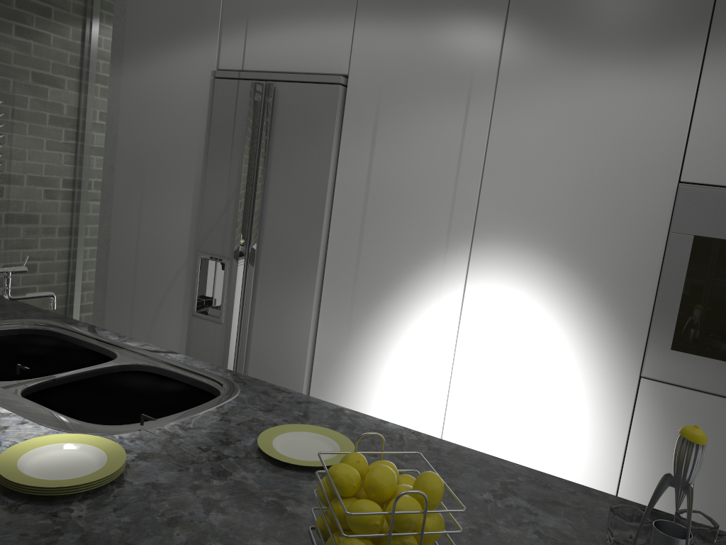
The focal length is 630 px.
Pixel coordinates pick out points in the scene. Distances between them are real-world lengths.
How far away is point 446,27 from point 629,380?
5.02 ft

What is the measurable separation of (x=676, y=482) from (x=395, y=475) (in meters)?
0.45

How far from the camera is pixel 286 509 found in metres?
1.14

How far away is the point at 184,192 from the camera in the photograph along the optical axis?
3.25m

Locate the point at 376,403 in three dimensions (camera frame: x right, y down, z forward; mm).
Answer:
(58, 580, 2788)

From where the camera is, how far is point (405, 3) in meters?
2.60

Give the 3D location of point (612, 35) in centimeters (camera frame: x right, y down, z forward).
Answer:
(89, -84, 223)

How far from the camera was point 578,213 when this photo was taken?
7.64 ft

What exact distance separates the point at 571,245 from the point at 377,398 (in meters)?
1.06

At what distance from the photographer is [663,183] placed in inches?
86.1

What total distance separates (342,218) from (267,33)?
95 centimetres

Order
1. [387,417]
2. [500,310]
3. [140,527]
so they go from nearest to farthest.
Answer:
[140,527]
[500,310]
[387,417]

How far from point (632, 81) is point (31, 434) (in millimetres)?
2124

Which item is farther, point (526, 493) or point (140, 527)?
point (526, 493)

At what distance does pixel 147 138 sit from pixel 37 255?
1731 millimetres

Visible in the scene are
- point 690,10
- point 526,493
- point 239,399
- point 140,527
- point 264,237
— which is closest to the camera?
point 140,527

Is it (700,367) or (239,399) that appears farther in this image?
(700,367)

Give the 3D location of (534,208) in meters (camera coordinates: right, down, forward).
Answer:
(0.66, -0.24, 2.40)

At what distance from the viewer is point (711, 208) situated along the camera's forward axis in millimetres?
2117

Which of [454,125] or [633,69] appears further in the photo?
[454,125]

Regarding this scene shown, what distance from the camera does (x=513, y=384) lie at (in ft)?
8.16

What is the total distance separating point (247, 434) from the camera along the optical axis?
1.43 m

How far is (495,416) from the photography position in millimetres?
2528
